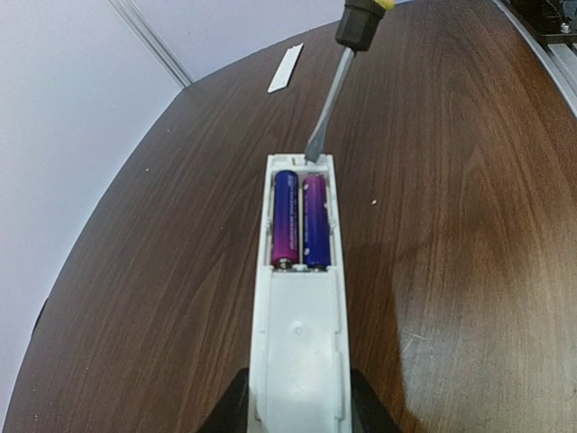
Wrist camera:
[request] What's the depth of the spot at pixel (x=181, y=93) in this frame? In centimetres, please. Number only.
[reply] 67.5
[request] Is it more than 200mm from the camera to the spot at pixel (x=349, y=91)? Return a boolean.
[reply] true
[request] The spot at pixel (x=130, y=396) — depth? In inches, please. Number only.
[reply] 7.6
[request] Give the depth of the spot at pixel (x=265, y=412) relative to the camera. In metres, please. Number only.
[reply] 0.072
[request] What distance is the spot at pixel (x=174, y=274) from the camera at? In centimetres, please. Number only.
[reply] 25.3
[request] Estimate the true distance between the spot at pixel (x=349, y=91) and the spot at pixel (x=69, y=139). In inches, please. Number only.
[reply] 22.0
